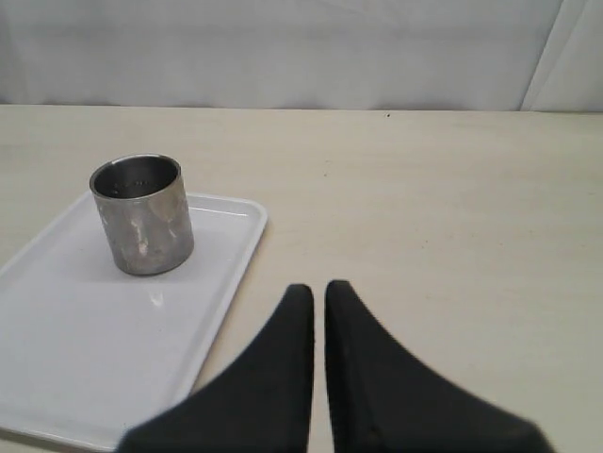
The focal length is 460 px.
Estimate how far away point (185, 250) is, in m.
0.413
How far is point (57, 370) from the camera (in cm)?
31.9
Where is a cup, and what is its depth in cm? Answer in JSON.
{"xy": [155, 197], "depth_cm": 36.3}
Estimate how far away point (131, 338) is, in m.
0.343
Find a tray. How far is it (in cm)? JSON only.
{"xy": [105, 346], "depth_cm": 33.7}
